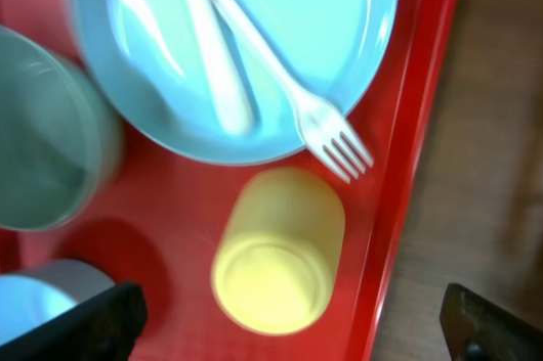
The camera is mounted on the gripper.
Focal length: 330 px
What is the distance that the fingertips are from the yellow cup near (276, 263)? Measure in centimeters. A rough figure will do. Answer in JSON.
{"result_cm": 5}
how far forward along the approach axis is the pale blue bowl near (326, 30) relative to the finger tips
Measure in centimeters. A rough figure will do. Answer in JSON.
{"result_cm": 14}
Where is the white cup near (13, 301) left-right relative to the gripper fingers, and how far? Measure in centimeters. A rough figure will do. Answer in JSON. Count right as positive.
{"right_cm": -20}
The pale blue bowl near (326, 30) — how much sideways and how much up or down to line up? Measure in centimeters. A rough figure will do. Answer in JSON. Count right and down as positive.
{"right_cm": 2, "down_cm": -7}
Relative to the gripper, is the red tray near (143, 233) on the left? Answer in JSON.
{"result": true}
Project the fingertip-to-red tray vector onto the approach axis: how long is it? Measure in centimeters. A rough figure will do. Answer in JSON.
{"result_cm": 14}
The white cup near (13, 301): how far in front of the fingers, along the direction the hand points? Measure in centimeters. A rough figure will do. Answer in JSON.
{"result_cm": 11}
